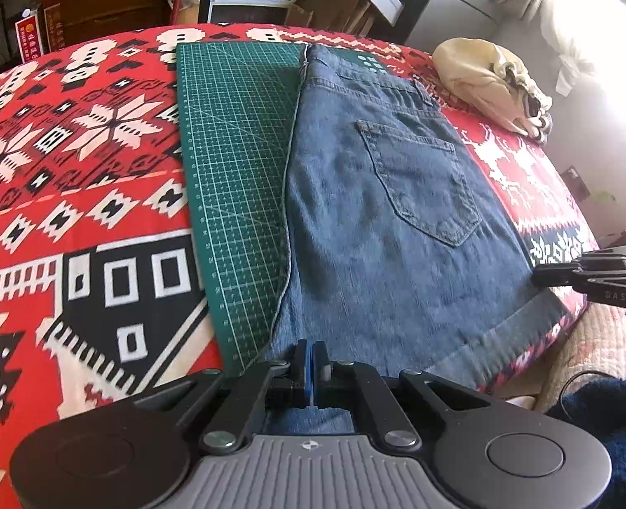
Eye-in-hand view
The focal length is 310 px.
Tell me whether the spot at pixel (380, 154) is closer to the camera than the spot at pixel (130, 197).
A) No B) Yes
A
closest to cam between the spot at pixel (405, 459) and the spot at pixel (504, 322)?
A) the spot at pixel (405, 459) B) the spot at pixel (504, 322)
A
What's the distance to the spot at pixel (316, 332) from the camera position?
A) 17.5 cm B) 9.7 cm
A
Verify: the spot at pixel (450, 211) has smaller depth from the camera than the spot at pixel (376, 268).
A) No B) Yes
A
